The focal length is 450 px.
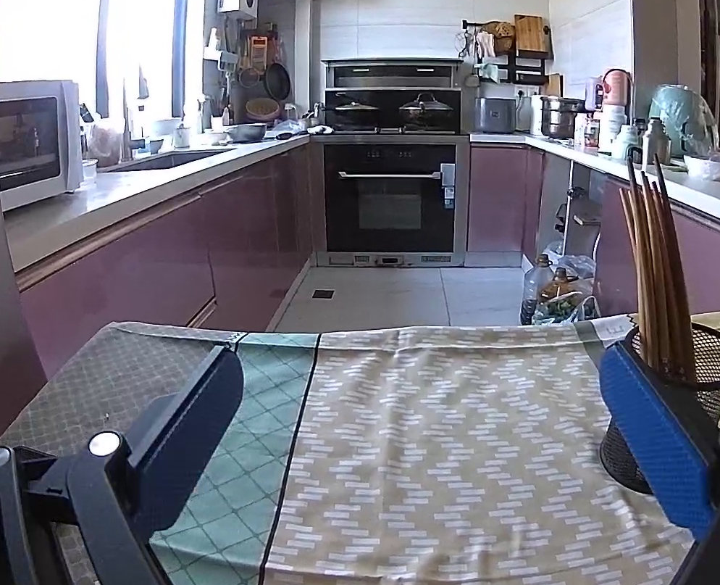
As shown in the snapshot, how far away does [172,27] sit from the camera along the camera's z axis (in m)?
1.99

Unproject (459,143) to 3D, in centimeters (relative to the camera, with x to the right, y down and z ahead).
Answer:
(54.7, -82.1, 233.6)

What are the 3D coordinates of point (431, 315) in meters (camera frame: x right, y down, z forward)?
(0.333, 0.111, 2.087)

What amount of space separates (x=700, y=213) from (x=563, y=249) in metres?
1.07

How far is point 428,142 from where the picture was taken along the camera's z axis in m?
2.35

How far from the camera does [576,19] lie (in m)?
2.00

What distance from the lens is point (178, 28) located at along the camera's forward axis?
6.642ft

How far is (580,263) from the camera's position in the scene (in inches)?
66.17

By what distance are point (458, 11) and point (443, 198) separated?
1.33 metres

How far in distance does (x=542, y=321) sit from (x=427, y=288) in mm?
983

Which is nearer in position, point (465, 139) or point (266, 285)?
point (266, 285)

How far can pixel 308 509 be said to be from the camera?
0.27 metres

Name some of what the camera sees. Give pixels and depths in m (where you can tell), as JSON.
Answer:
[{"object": "oven", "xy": [392, 198], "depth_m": 2.517}, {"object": "cup", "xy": [697, 383]}, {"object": "cloth", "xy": [440, 478], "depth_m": 0.291}]

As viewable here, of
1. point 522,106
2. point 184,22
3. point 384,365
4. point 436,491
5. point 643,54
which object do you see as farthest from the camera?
point 522,106

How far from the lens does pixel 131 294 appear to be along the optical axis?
854mm

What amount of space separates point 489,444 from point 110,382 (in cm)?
34.6

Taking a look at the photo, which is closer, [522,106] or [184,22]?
[184,22]

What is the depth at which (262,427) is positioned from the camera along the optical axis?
34.6cm
